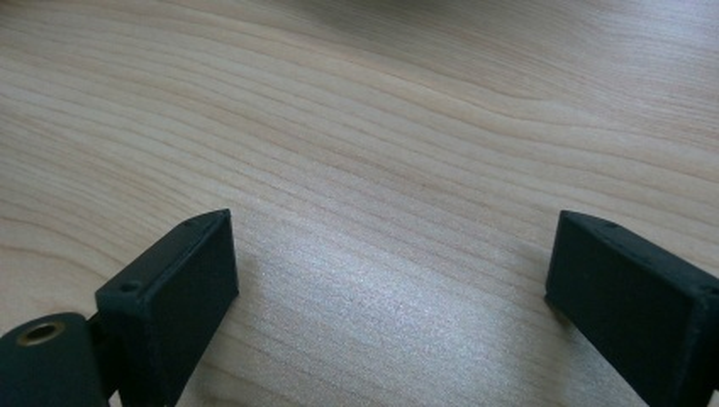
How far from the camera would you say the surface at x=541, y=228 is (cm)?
11.1 cm
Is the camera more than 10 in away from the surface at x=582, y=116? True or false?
false
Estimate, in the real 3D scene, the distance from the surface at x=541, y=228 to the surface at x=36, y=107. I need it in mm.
180 mm
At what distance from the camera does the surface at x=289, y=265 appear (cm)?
10.6 cm
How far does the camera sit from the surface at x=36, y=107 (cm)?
13.4 cm
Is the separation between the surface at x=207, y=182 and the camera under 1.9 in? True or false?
false
